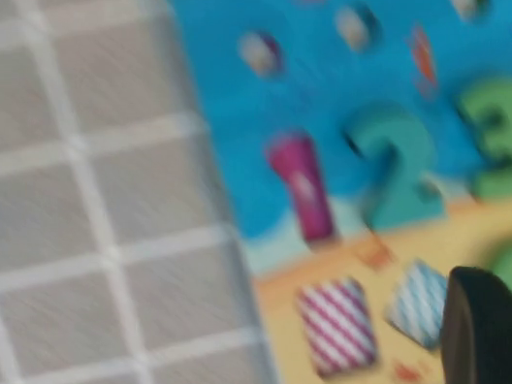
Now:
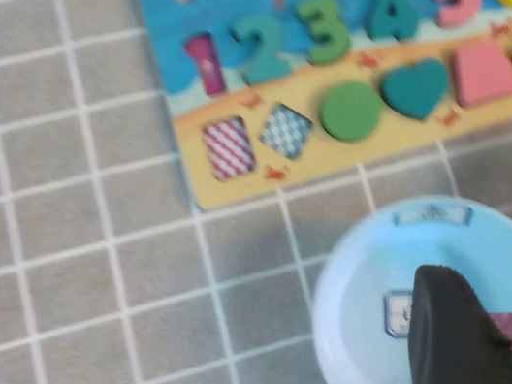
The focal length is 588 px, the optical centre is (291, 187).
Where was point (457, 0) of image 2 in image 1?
out of view
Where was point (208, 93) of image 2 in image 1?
[306, 239]
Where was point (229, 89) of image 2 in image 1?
[339, 234]
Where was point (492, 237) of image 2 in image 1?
out of view
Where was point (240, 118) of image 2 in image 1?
[356, 283]
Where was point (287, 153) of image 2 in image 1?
[427, 341]
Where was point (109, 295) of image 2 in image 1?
out of view
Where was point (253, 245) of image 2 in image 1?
out of view
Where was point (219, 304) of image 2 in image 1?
out of view
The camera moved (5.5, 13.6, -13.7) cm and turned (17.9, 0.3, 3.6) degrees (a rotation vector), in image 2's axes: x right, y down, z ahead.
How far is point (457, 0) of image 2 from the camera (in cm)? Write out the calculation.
Match in image 1: out of view, so can't triangulate
Depth by eye: about 34.2 cm
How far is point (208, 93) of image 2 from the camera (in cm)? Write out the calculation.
Match in image 1: (306, 239)
Lens distortion: small
With the camera's turn undone = (306, 239) rotated by (-17.9, -0.3, -3.6) degrees = (314, 435)
Parallax in y = 435 - 93 = 342 px
Pixels from centre = 435 - 187 = 248 px
Depth = (focal length * move down - pixels from centre * move ahead) / parallax = (588 * 13.6 - 248 * (-13.7)) / 342 = (7996.8 - (-3397.6)) / 342 = 11394.4 / 342 = 33.3 cm
